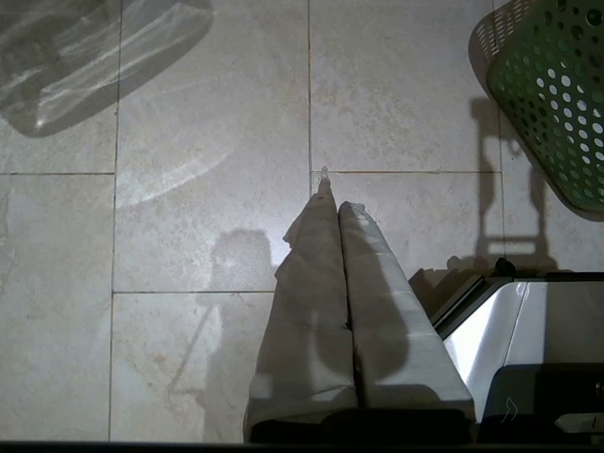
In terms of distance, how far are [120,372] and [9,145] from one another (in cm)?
43.1

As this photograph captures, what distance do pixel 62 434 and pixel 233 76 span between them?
0.664m

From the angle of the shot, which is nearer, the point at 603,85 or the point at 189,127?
the point at 603,85

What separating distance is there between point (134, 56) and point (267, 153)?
29.0 centimetres

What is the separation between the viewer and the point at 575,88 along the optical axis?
54.0cm

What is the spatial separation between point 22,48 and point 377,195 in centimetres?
66.9

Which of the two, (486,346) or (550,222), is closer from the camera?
(486,346)

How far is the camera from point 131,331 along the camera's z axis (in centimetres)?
67.4

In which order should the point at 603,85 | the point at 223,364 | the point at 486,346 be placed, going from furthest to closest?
the point at 223,364, the point at 603,85, the point at 486,346

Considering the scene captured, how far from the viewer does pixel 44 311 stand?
0.673 m

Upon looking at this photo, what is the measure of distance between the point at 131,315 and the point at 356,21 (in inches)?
25.21

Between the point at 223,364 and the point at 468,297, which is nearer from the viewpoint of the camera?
the point at 468,297

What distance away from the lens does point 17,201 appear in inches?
27.10

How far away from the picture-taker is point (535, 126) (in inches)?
26.07

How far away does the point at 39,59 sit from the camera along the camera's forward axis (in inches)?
28.00

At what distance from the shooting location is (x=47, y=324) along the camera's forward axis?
67.1cm

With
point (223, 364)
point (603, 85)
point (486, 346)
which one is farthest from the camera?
point (223, 364)

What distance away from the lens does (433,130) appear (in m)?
0.719

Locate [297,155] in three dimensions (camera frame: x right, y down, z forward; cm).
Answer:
(-0.8, -12.1, 70.8)

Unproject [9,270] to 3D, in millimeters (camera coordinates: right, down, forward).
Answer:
(-488, 73, 678)

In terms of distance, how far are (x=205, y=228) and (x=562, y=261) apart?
613mm

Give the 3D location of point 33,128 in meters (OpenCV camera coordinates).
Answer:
(-0.462, -0.169, 0.700)

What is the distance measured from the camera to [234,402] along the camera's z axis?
26.37 inches
